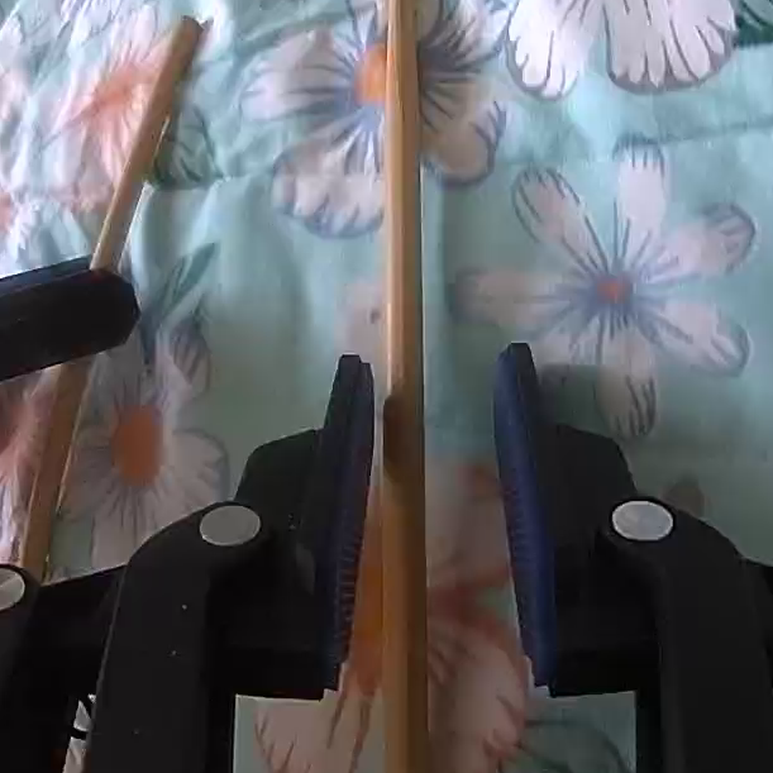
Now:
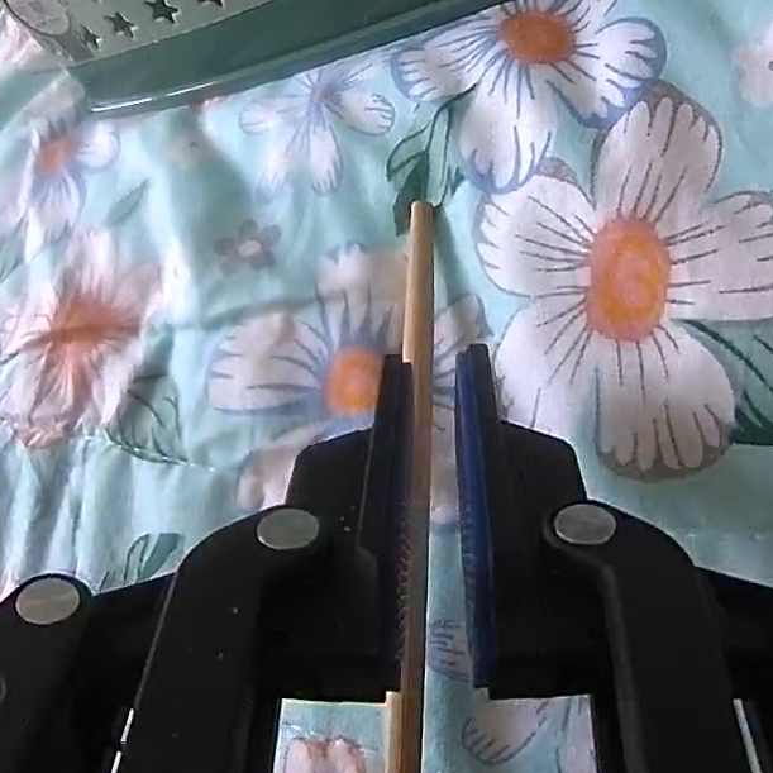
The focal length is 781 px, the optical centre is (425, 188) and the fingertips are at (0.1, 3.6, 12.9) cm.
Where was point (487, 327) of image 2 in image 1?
[500, 1]
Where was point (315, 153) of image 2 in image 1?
out of view
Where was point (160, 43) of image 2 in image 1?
out of view
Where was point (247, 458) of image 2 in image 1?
[280, 158]
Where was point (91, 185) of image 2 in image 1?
out of view
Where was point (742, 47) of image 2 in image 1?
out of view
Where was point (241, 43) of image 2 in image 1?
out of view
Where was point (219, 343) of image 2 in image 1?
[254, 65]
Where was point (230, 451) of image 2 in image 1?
[264, 155]
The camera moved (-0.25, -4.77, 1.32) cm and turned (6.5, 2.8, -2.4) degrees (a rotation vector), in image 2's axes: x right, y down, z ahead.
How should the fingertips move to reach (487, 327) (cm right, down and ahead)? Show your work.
In image 1: (500, 1)
Lens distortion: small
Without the rotation = (500, 1) rotated by (-6.5, -2.8, 2.4) degrees = (466, 95)
Disparity in y = 95 - 327 = -232 px
Pixels from centre = 95 - 188 = -93 px
Depth = (focal length * move down - pixels from centre * move ahead) / disparity = (781 * (-4.77) - (-93) * 1.32) / (-232) = (-3725.37 - (-122.76)) / (-232) = -3602.61 / (-232) = 15.5 cm
Right of the camera = (x - centre x) * depth / focal length = (487 - 425) * 15.5 / 781 = 1.2 cm
Down from the camera = (y - centre y) * depth / focal length = (327 - 188) * 15.5 / 781 = 2.8 cm
From the fingertips = (right, down, depth) - fingertips = (1.2, 2.8, 15.5) - (0.1, 3.6, 12.9) = (1.1, -0.8, 2.6) cm
Is that point where the fingertips would close? no
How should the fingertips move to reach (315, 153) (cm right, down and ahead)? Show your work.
In image 1: out of view, so can't triangulate
Depth: about 18.9 cm
Right of the camera = (x - centre x) * depth / focal length = (315 - 425) * 18.9 / 781 = -2.7 cm
Down from the camera = (y - centre y) * depth / focal length = (153 - 188) * 18.9 / 781 = -0.8 cm
From the fingertips = (right, down, depth) - fingertips = (-2.7, -0.8, 18.9) - (0.1, 3.6, 12.9) = (-2.8, -4.4, 6.0) cm
Is that point where the fingertips would close? no
